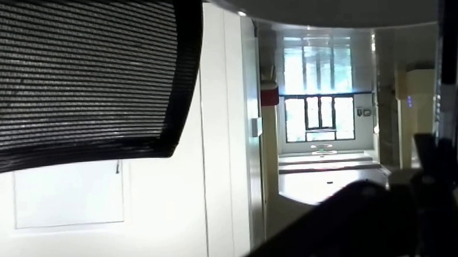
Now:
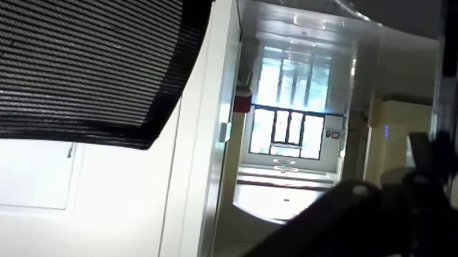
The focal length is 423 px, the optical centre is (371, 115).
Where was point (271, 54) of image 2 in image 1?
[291, 43]
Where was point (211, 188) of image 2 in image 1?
[252, 182]
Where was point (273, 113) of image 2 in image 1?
[302, 100]
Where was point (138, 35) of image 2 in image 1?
[137, 52]
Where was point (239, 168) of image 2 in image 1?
[279, 159]
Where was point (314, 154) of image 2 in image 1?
[349, 134]
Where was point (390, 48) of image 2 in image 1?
hidden
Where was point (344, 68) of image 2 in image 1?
[364, 45]
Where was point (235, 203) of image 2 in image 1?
[280, 192]
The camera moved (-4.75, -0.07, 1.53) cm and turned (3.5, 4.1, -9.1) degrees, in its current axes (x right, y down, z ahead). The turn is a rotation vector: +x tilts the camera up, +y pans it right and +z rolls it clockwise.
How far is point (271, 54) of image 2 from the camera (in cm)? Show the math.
Same point in image 1: (291, 43)
Lens distortion: small
With the camera's turn undone = (291, 43) rotated by (-3.5, -4.1, 9.1) degrees = (271, 54)
Parallax in x = 271 - 271 = 0 px, too small to triangulate
Depth by eye ≈ 444.5 cm
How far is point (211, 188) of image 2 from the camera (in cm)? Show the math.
Same point in image 1: (252, 182)
Lens distortion: small
With the camera's turn undone = (252, 182) rotated by (-3.5, -4.1, 9.1) degrees = (206, 188)
Parallax in x = 206 - 211 = -5 px, too small to triangulate
Depth by eye ≈ 301.0 cm
